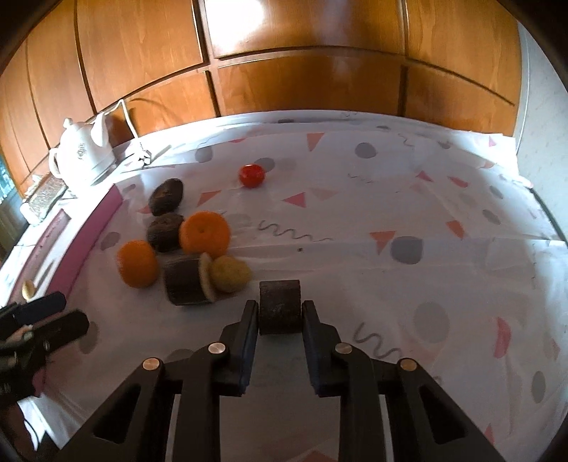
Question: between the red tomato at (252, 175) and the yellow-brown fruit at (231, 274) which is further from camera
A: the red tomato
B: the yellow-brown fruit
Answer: A

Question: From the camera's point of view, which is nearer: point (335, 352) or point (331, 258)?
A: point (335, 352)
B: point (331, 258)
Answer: A

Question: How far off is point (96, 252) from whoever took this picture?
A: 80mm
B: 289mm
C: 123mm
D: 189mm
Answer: D

